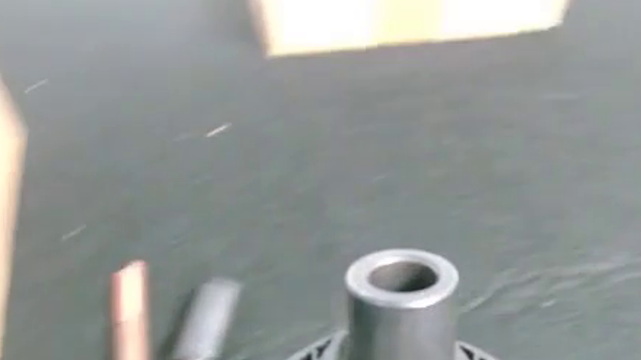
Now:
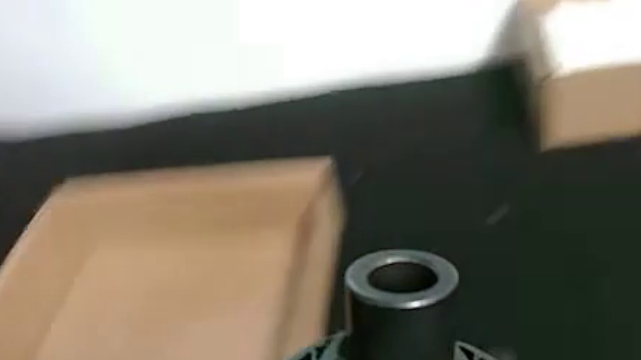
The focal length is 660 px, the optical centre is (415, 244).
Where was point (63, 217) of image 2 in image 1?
out of view
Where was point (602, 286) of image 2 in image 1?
[326, 209]
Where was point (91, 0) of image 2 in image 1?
out of view
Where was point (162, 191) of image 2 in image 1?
out of view
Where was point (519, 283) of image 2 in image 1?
[239, 209]
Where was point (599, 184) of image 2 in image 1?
[325, 99]
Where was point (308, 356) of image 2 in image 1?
on the gripper
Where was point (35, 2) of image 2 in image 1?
out of view
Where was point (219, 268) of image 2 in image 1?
out of view
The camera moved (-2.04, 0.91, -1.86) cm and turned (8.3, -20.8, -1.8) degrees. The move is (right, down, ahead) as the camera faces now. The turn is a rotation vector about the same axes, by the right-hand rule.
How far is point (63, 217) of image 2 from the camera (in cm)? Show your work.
In image 1: out of view, so can't triangulate
Depth ≈ 37.5 cm
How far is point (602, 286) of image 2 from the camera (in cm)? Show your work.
In image 1: (326, 209)
Lens distortion: small
Corrected for the turn = (326, 209) rotated by (-8.3, 20.8, 1.8) degrees = (569, 307)
Disparity in x = 569 − 602 = -33 px
Pixels from centre = 569 − 415 = 154 px
Depth = (focal length × move right − pixels from centre × move ahead) / disparity = (660 × (-2.04) − 154 × (-1.86)) / (-33) = (-1346.4 − (-286.44)) / (-33) = -1059.96 / (-33) = 32.1 cm
